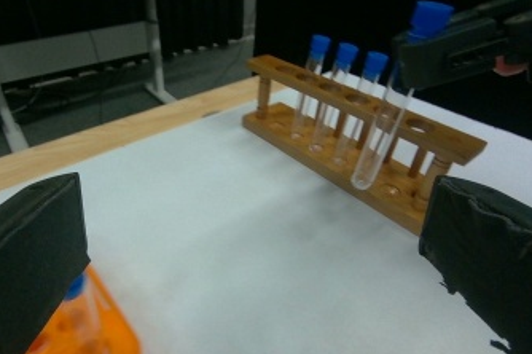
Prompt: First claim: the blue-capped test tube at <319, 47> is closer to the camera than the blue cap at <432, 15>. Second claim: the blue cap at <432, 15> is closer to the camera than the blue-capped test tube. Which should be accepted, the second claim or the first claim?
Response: the second claim

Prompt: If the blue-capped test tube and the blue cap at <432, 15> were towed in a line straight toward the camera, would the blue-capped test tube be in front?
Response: no

